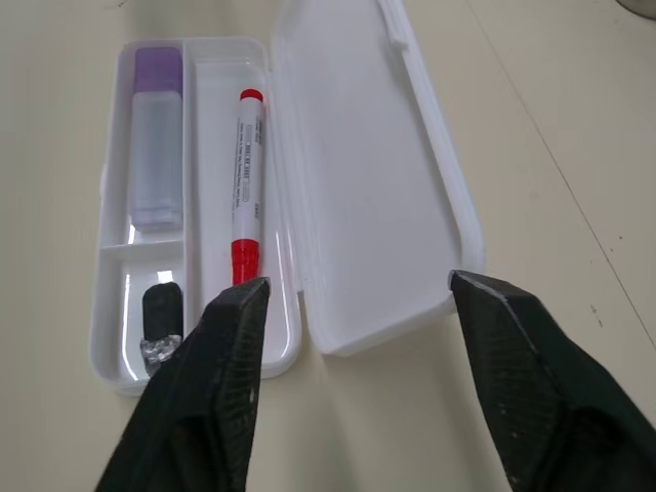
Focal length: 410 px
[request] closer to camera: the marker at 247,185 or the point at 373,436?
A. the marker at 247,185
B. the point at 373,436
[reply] B
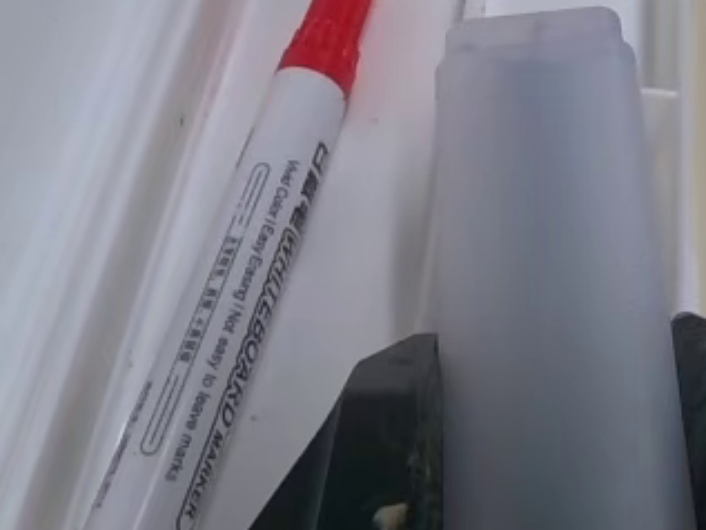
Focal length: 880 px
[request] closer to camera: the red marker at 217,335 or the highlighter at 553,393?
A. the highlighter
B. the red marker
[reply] A
